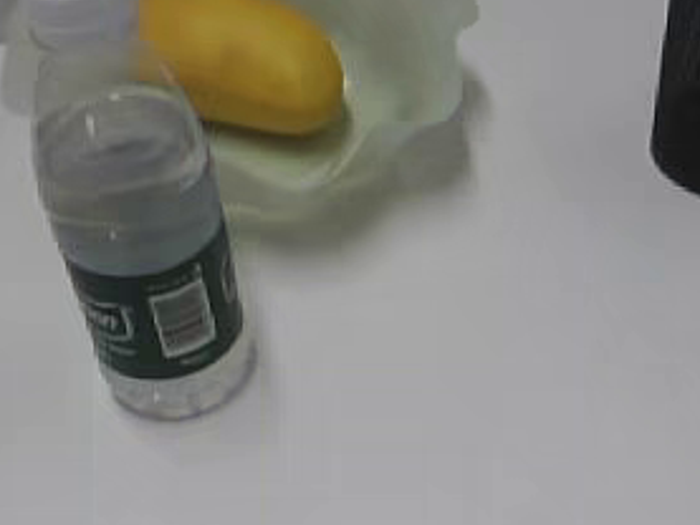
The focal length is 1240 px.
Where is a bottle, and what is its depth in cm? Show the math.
Pixel: (122, 150)
Edges: (61, 249), (221, 211)
Size in pixels = sqrt((221 - 61)^2 + (249 - 211)^2) = 164 px
True size ≈ 5.6 cm
Distance from the camera = focal length * true size / size in pixels = 1240 * 5.6 / 164 = 42.3 cm
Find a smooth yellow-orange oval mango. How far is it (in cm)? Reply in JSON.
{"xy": [256, 66], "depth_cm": 55.7}
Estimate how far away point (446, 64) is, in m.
0.568
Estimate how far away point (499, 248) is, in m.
0.544
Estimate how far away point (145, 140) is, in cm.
40.2
